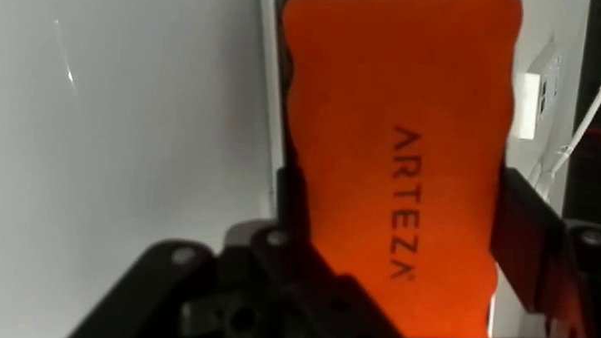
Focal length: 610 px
- what depth is the point at (410,68) at
[centimetres] Digits only.
= 14.5
- What is the direct line distance between the point at (580,93) and the point at (598,52) (centimetres)? Digits only.
= 7.6
- Could you estimate how far the point at (196,304) is from the camera (centimetres)? Digits only.
= 11.1
- Distance from camera to the point at (565,51): does it exceed 52 centimetres? Write 1 for yes and 0 for no.
= 1
- depth of the point at (598,52)
[centimetres] Digits only.
= 101.2
